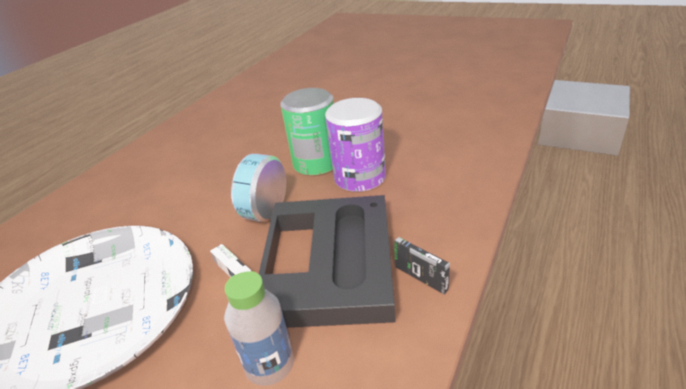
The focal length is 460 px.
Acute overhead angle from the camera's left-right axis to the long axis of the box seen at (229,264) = 48 degrees
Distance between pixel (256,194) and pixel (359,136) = 15 cm
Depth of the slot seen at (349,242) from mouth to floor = 2 cm
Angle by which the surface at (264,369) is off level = 90 degrees
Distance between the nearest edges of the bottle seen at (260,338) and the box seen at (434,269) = 15 cm
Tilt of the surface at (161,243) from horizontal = 32 degrees
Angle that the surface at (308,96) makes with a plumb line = 90 degrees
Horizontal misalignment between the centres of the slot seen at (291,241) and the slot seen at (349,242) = 7 cm
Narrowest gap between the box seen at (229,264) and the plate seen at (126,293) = 2 cm
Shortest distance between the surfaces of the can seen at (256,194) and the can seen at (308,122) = 5 cm
